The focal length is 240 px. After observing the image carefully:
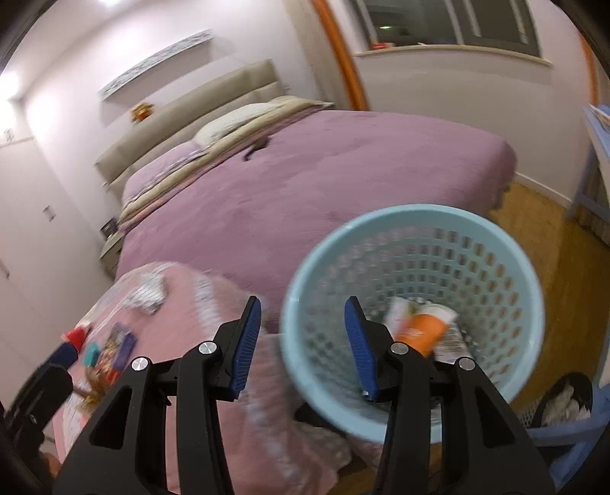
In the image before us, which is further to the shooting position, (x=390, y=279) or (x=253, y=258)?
(x=253, y=258)

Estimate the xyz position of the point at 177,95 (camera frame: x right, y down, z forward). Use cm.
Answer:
(-118.7, -141.7, 159.7)

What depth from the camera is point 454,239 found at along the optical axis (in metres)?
0.259

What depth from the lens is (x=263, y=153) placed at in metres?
1.216

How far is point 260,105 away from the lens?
1569 millimetres

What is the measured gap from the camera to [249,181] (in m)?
0.967

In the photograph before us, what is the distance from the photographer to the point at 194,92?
1584mm

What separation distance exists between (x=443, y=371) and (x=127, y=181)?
6.752 feet

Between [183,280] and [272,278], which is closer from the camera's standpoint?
[183,280]

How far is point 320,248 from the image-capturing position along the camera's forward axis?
0.924ft

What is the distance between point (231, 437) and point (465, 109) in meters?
1.918

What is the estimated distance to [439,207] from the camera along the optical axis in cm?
25.6

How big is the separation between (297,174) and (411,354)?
83.9 cm

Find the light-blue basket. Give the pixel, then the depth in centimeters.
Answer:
(343,236), 28.6 centimeters

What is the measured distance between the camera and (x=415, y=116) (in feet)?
3.164

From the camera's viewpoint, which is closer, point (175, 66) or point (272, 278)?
point (272, 278)

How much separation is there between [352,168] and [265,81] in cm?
178.8

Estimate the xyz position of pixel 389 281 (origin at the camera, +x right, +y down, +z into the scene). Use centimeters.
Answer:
(13.1, 5.3, 34.7)
